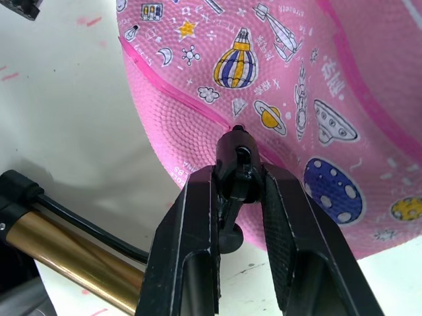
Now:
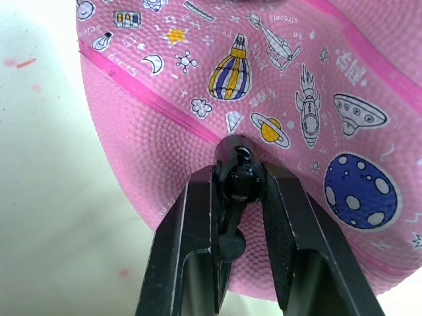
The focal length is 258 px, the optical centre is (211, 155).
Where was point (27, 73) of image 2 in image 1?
[95, 30]
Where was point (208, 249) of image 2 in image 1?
on the gripper
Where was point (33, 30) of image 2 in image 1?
out of view
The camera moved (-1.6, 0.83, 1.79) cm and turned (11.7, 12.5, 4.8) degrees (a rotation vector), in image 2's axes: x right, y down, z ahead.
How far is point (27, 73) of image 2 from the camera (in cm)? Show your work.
In image 1: (95, 30)
Lens distortion: small
Corrected for the turn = (95, 30) rotated by (-11.7, -12.5, -4.8) degrees = (22, 91)
Disparity in y = 91 - 73 = 18 px
Pixels from centre = 91 - 155 = -64 px
Depth = (focal length * move down - pixels from centre * move ahead) / disparity = (258 * 0.83 - (-64) * 1.79) / 18 = (214.14 - (-114.56)) / 18 = 328.7 / 18 = 18.3 cm
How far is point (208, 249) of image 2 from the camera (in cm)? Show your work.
In image 1: it moves with the camera, so can't triangulate
Depth by eye ~ 5.8 cm
